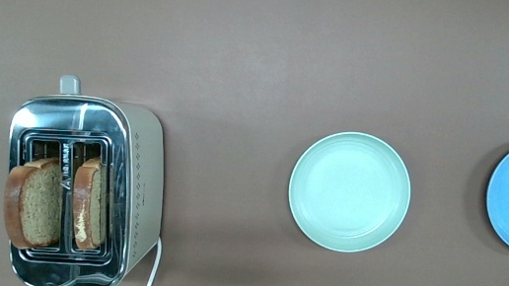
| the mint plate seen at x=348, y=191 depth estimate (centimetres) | 64.0 |
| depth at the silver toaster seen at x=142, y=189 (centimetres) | 52.5 |
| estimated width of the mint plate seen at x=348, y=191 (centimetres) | 20.2 |
